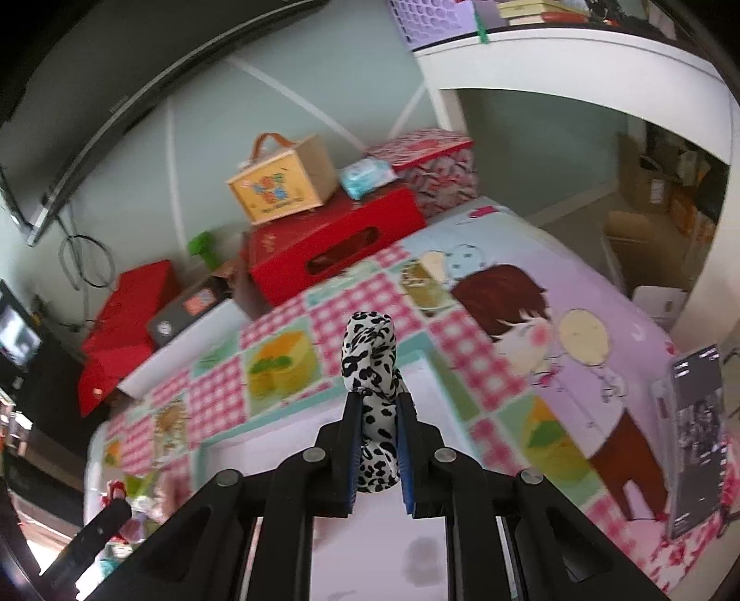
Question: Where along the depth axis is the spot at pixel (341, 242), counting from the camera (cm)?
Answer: about 49.9 cm

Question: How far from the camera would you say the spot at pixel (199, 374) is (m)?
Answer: about 0.403 m

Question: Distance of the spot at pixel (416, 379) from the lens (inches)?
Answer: about 10.8 in

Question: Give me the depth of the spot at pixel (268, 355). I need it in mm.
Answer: about 374 mm

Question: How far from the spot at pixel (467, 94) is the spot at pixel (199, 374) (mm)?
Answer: about 944 mm

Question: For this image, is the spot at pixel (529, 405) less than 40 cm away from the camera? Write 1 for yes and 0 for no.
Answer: 1

